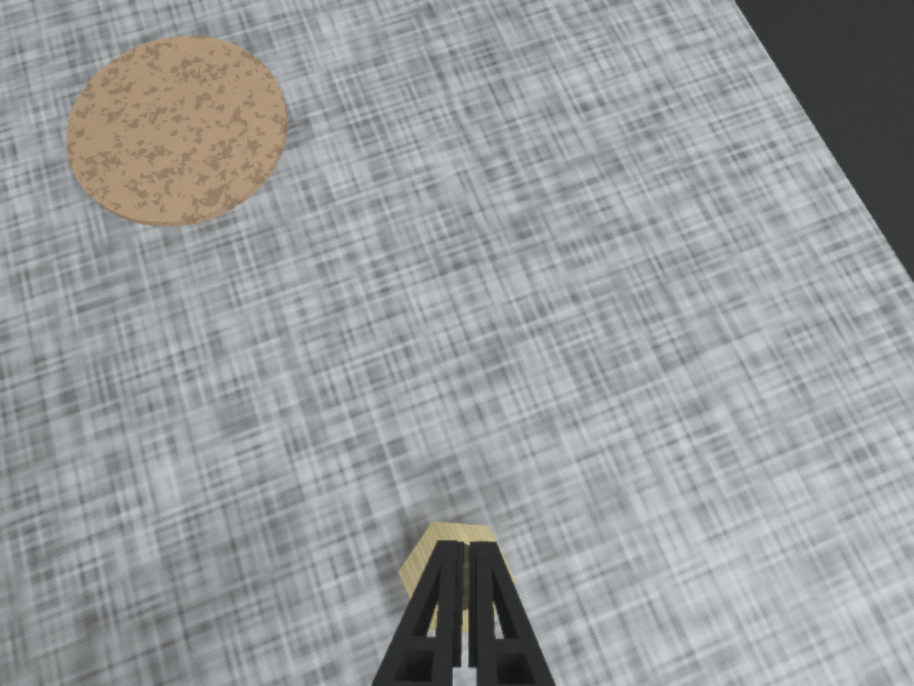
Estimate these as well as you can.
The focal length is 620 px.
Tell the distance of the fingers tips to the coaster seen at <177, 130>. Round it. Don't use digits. twenty-two centimetres
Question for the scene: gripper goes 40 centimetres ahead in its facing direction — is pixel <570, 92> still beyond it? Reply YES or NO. NO
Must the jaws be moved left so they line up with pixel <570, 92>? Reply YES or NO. NO
